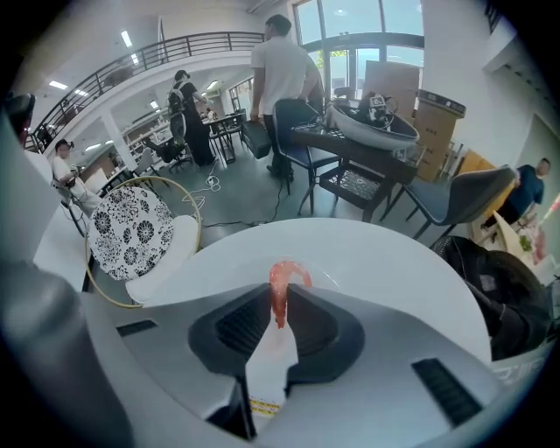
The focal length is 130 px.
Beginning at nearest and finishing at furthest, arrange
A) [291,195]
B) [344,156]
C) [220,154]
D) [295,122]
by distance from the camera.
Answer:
1. [344,156]
2. [295,122]
3. [291,195]
4. [220,154]

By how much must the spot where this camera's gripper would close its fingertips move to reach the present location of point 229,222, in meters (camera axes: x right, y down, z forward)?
(-0.461, -0.037, 1.047)

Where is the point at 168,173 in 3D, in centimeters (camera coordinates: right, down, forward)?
(-262.5, -110.5, 242.1)

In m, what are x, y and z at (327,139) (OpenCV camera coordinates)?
(0.200, -0.350, 0.495)

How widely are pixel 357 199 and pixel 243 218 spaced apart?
0.919 metres

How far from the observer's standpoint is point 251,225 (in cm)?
110.9

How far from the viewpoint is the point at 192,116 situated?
5.632ft

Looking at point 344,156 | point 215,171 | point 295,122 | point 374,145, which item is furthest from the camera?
point 215,171

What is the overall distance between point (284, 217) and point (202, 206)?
37.87 inches

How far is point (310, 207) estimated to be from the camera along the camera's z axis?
1144 millimetres

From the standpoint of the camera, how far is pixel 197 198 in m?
1.497

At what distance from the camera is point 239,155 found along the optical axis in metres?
2.277

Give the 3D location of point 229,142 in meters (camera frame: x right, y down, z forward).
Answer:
(-1.051, -1.617, 2.365)

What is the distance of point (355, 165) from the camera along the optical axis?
3.073 ft

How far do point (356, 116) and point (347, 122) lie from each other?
16.8 cm

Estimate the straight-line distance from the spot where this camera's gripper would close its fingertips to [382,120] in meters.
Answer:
0.677

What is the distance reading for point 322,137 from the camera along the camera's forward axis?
511 millimetres

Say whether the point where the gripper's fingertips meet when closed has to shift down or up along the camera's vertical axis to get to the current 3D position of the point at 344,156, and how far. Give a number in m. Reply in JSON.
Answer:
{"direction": "up", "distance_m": 0.317}

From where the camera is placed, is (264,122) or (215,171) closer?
(264,122)

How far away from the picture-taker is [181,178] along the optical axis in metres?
2.024

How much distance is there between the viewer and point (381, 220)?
0.966m

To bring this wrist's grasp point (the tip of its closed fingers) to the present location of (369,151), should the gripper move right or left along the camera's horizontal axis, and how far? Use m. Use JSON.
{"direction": "right", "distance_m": 0.316}

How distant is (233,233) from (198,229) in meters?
0.623

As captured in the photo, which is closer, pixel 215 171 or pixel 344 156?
pixel 344 156

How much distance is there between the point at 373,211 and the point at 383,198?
0.113m

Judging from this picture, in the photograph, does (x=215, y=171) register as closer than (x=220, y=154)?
Yes

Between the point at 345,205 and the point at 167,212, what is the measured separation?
128.6 centimetres
